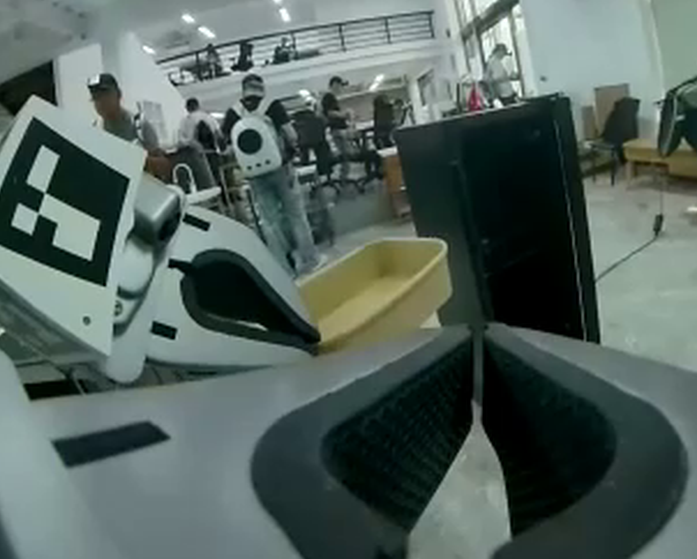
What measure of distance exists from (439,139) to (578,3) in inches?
161.00

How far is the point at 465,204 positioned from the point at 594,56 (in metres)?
3.900

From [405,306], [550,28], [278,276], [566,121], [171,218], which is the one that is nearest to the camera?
[171,218]

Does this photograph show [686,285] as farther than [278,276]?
Yes

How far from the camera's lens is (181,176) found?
3.557m

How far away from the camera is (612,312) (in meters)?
1.364

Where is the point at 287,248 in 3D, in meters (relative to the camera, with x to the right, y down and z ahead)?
(-0.579, -0.280, 3.498)

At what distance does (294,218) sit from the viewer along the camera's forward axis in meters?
3.351

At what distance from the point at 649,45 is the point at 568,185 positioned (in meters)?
3.179

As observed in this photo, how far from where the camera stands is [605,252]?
5.853ft

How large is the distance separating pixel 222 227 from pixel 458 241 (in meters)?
0.772

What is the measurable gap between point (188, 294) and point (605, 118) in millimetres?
4339

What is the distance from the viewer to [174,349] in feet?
0.627

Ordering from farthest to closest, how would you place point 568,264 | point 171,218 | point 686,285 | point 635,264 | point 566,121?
point 635,264 > point 686,285 > point 568,264 > point 566,121 > point 171,218

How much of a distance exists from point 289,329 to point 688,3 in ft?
12.894

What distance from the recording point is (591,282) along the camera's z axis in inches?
38.74

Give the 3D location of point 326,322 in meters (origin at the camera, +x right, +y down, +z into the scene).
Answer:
(-0.021, 0.040, 0.352)

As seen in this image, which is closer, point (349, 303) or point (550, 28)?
point (349, 303)

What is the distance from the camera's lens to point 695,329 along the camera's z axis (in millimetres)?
1029

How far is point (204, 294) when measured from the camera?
0.743 feet

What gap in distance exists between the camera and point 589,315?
1.033 m

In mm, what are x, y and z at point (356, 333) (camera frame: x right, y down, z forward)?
(5, 37, 259)
